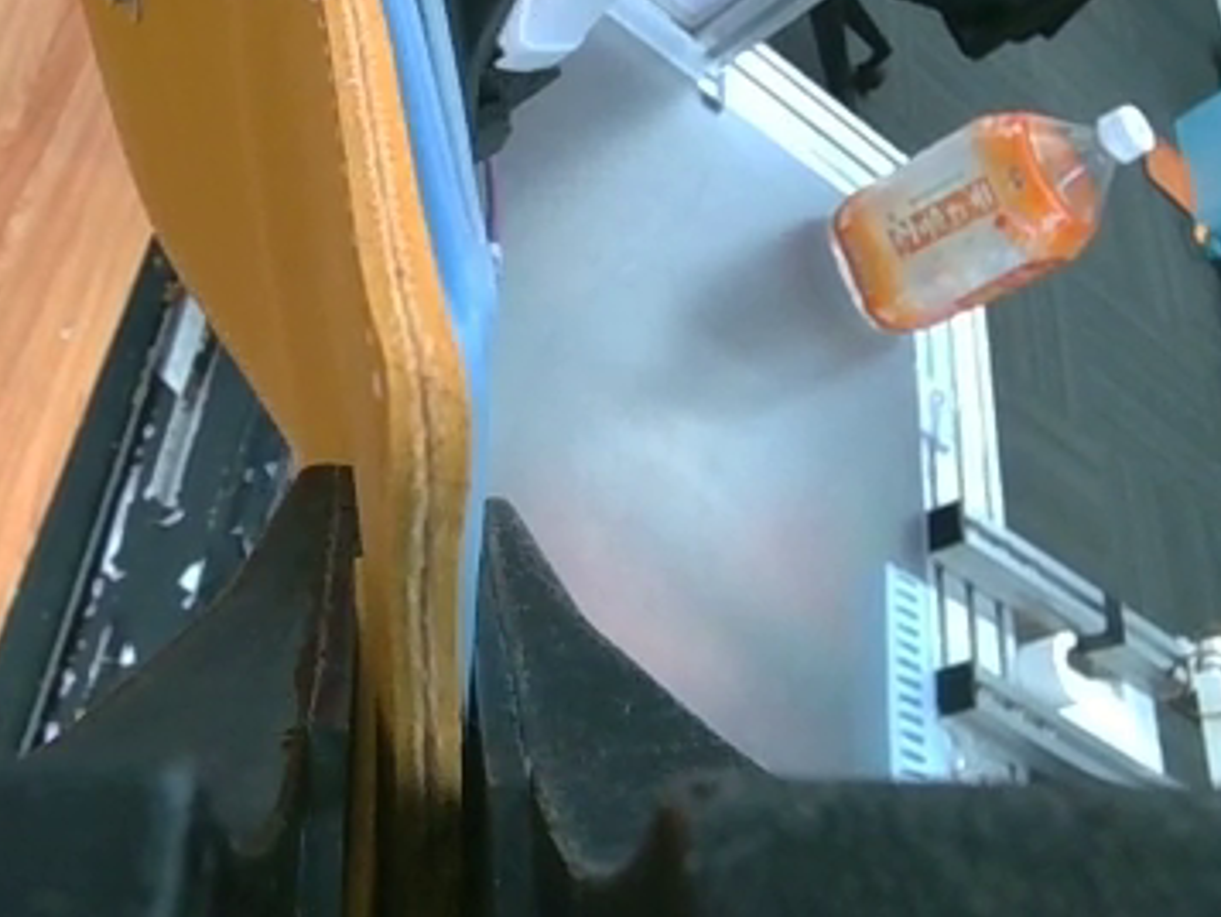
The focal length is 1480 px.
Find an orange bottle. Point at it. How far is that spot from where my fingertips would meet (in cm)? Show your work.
Where the fingertips would meet: pixel (415, 487), depth ~ 14.9 cm
Orange bottle: pixel (976, 220), depth ~ 90.6 cm
Ahead = object depth - fingertip depth = 90.6 - 14.9 = 75.7 cm
Right of the fingertips ~ 34.1 cm
Down from the fingertips ~ -6.9 cm
Straight-line distance = sqrt(ahead**2 + right**2 + down**2) = sqrt(75.7**2 + 34.1**2 + (-6.9)**2) = 83.3 cm
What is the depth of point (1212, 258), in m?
3.769
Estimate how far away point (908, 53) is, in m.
3.065
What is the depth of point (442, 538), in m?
0.112
